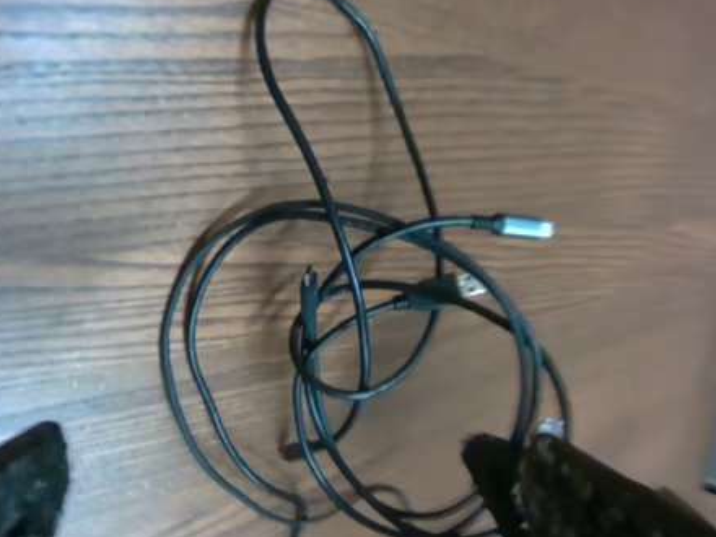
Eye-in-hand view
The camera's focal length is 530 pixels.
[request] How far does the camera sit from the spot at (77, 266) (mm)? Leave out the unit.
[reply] 225
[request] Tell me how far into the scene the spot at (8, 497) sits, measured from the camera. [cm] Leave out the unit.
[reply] 7.1
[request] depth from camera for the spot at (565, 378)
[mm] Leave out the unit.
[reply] 555
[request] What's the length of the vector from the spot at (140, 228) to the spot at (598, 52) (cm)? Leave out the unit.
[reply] 37.6
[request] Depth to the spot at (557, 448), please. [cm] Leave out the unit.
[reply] 9.0
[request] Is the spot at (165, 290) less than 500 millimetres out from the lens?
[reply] Yes.
